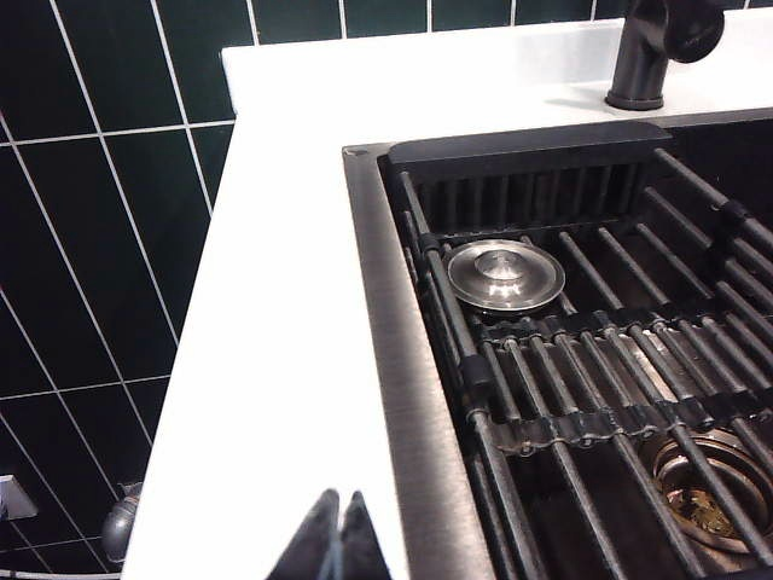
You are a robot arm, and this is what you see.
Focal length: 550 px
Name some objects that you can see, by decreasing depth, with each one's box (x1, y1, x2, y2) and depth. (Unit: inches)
- black faucet: [606, 0, 725, 110]; 16.1 in
- black kitchen sink: [344, 110, 773, 580]; 15.6 in

